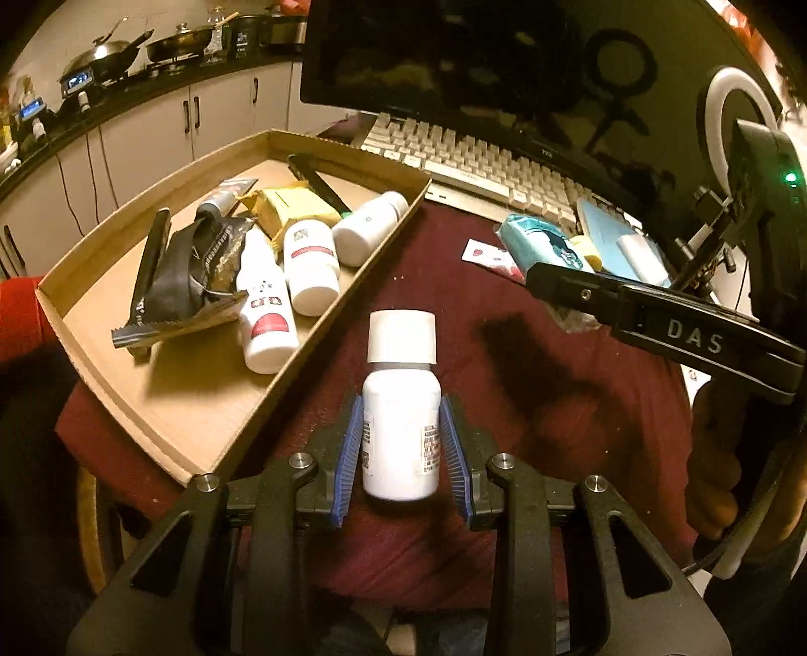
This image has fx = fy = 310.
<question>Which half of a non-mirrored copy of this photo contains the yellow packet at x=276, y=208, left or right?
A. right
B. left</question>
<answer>B.</answer>
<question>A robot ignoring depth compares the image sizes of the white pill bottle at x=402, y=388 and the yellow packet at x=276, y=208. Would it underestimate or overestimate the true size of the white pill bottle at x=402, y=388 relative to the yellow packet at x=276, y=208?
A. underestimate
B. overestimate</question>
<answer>B.</answer>
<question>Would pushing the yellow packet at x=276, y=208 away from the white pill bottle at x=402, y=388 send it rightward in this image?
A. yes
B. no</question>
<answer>B.</answer>
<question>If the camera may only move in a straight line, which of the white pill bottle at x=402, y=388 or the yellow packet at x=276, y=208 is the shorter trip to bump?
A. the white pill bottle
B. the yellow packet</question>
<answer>A.</answer>
